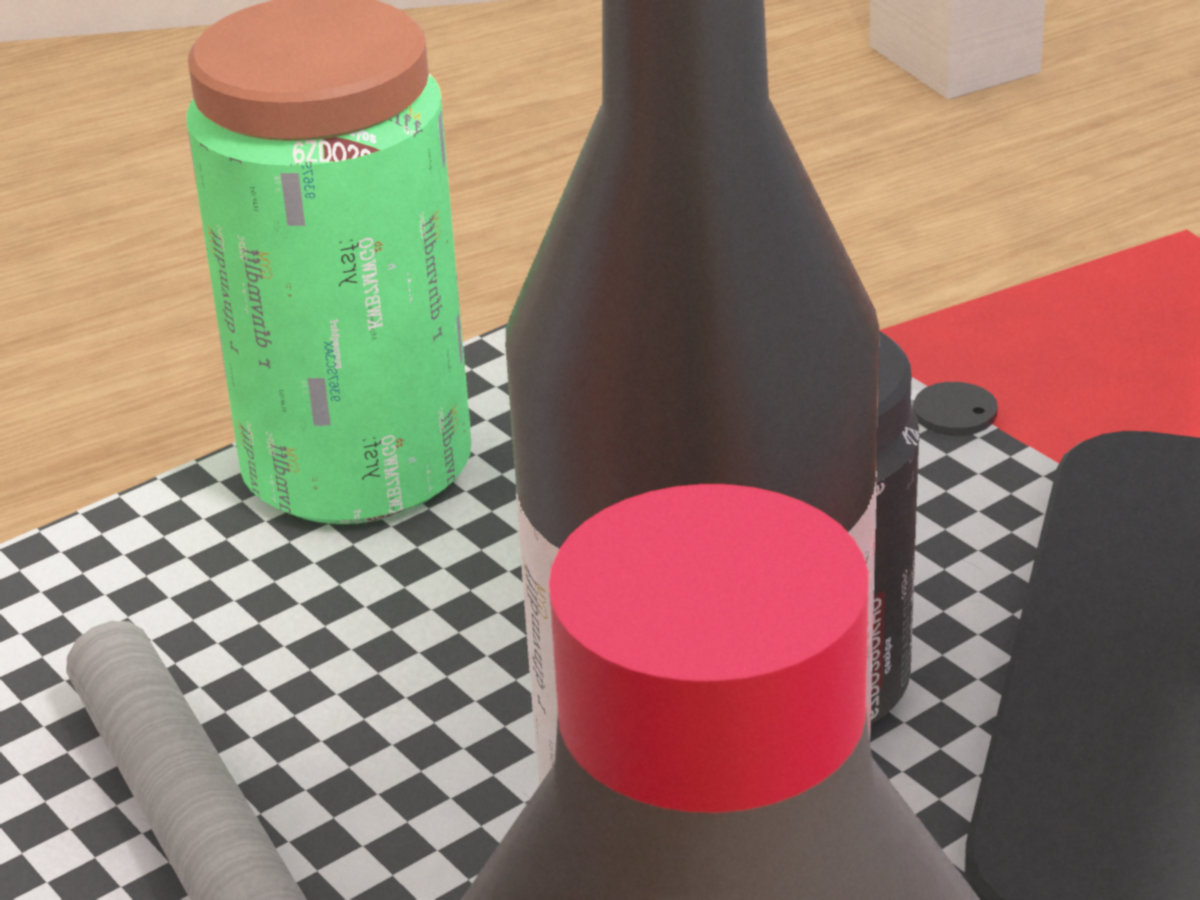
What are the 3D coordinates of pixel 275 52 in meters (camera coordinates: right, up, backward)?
(-0.092, 0.113, -0.706)

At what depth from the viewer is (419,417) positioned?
0.751 meters

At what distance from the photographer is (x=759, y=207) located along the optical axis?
46.8 cm

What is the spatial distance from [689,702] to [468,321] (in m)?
2.278

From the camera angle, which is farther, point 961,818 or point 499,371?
point 499,371

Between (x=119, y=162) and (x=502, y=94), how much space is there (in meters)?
0.449

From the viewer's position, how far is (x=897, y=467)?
632 mm

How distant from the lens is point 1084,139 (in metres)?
2.749

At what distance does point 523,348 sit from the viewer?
49.2 cm

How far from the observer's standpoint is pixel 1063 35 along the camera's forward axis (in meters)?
2.966

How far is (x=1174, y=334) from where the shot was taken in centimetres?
83.9

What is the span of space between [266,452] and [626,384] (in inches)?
11.91

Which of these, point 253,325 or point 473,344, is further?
point 473,344

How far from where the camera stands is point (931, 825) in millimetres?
649

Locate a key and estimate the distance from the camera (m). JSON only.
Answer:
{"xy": [954, 408], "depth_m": 0.802}

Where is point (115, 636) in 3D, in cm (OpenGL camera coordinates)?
(-13.4, -5.2, -68.8)

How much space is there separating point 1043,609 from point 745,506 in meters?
0.477

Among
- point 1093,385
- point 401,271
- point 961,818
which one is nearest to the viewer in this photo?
point 961,818
